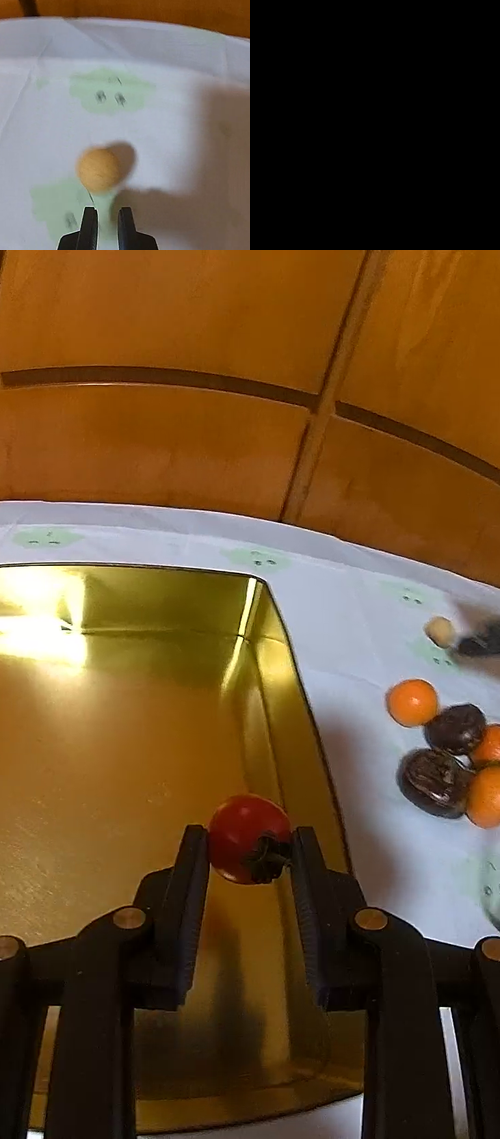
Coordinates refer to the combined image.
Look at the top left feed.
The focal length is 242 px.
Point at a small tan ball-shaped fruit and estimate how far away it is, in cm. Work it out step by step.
Pixel: (101, 169)
Opposite edges: (88, 148), (109, 191)
Apparent size = sqrt((109 - 88)**2 + (191 - 148)**2) = 48 px
True size ~ 2.8 cm
Depth = focal length * true size / apparent size = 242 * 2.8 / 48 = 14.1 cm
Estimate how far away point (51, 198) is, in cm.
15.0
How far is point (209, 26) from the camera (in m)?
0.224
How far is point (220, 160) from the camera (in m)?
0.153
